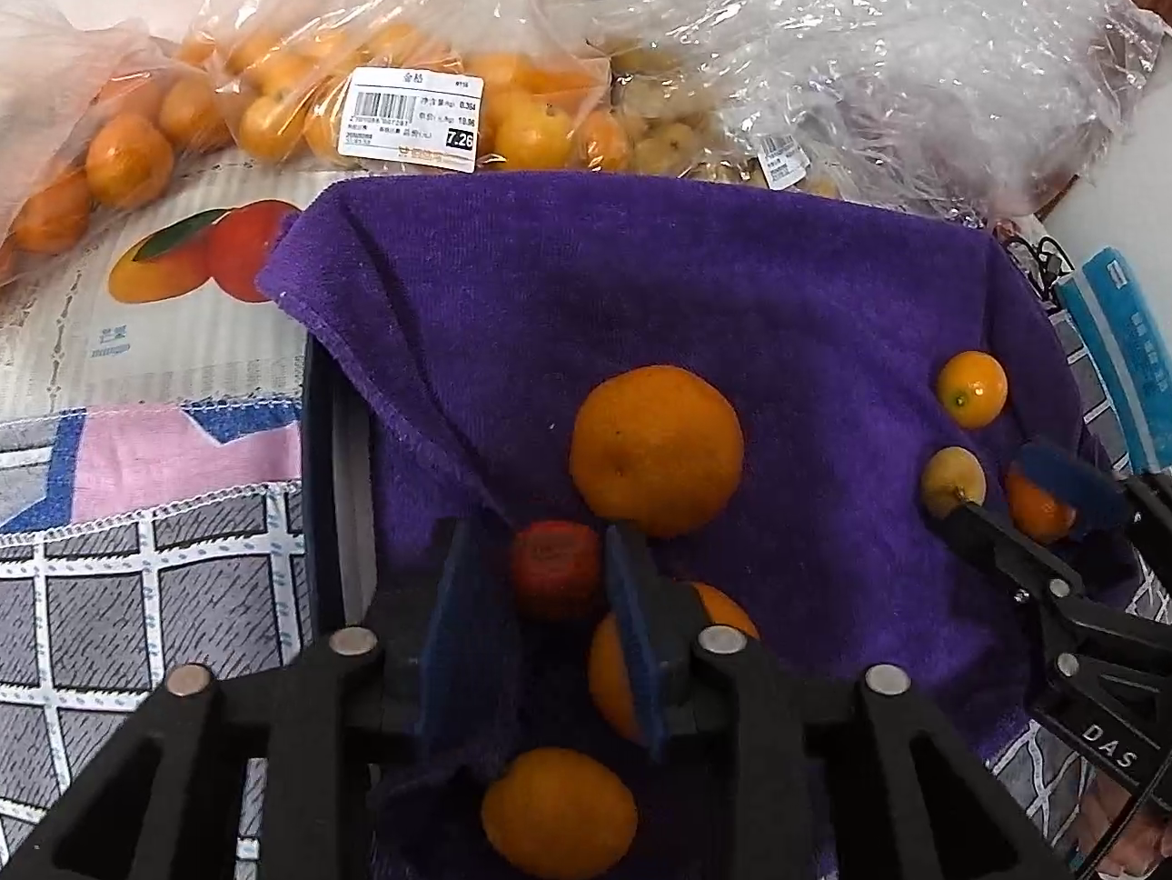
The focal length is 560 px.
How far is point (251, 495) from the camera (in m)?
0.13
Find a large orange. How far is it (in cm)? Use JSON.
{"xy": [655, 449], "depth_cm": 12.3}
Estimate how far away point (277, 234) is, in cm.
18.4
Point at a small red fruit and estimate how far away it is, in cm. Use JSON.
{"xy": [557, 570], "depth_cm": 12.2}
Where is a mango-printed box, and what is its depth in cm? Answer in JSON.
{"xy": [163, 299], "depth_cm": 16.1}
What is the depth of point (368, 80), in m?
0.18
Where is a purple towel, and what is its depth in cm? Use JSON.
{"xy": [727, 280], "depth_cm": 19.3}
